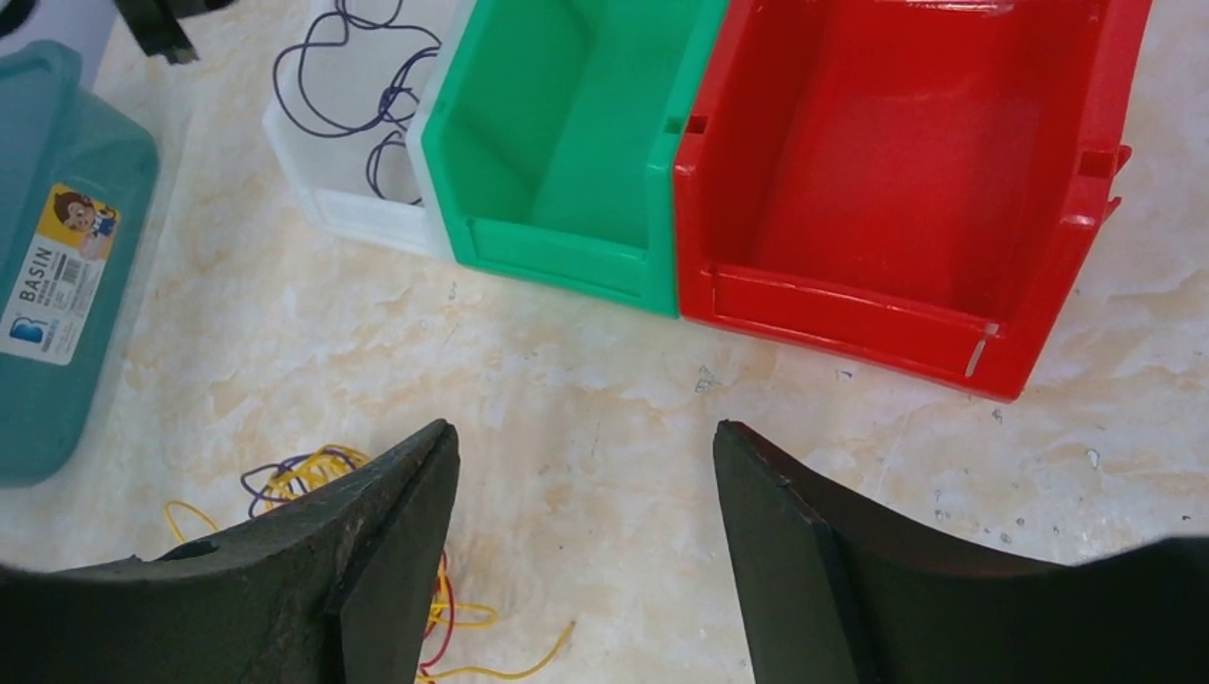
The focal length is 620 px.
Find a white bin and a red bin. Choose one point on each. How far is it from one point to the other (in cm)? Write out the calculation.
White bin: pixel (350, 70), depth ~ 34.3 cm
Red bin: pixel (900, 160), depth ~ 25.6 cm
Offset in the image plane ~ 27.7 cm
Depth offset = 34.3 - 25.6 = 8.7 cm
Distance = sqrt(offset in the image plane**2 + depth offset**2) = sqrt(27.7**2 + 8.7**2) = 29.0 cm
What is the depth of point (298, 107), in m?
0.33
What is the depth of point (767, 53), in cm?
23.1
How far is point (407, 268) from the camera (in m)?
0.36
